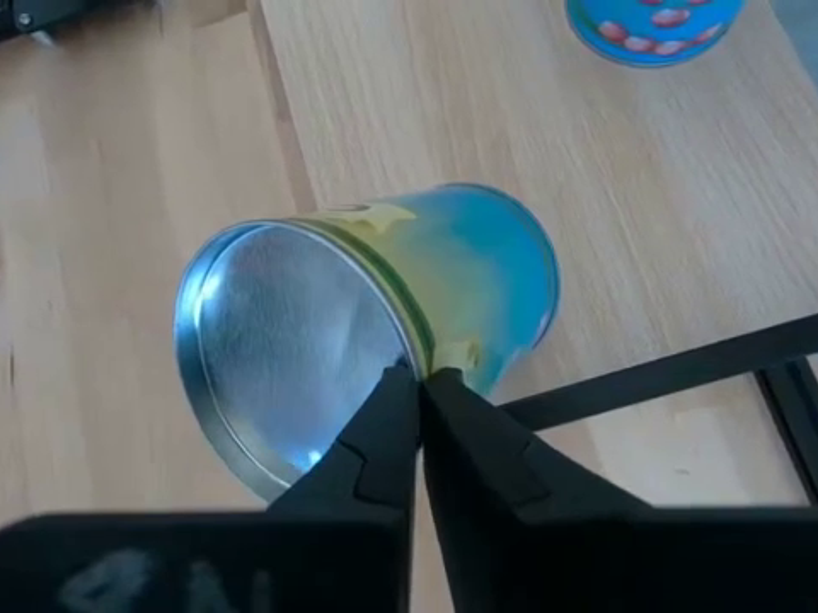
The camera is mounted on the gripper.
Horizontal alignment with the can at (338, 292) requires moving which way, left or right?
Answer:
left
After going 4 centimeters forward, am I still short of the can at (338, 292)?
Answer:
nope
